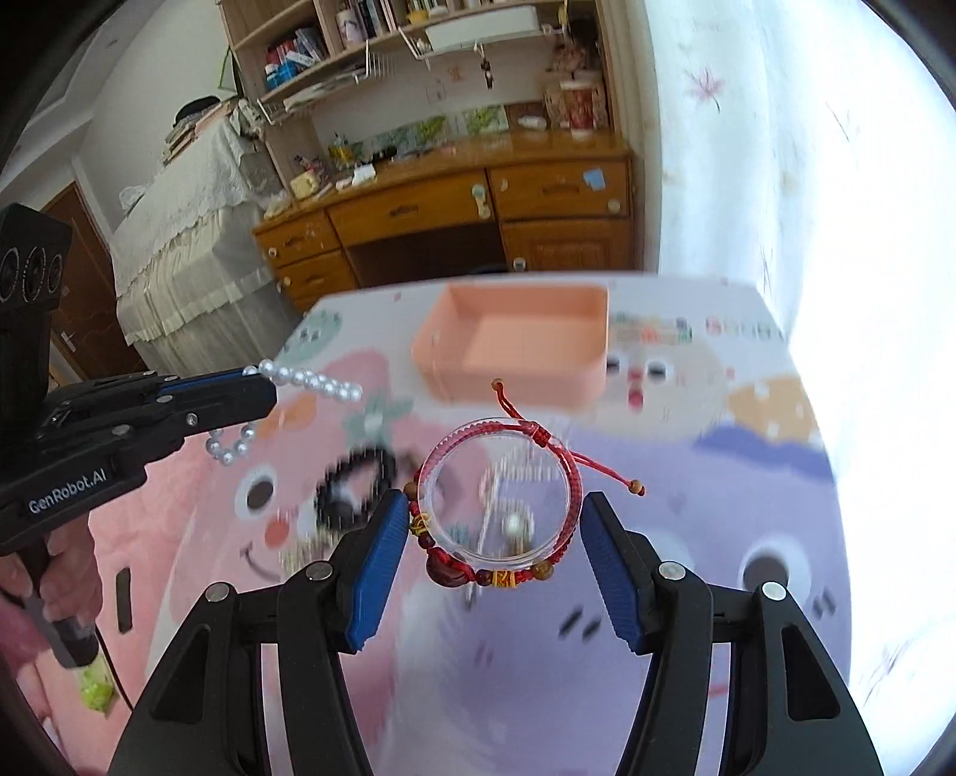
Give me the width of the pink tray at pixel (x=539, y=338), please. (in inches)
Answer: 7.4 in.
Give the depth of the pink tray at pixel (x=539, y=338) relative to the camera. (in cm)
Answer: 37.9 cm.
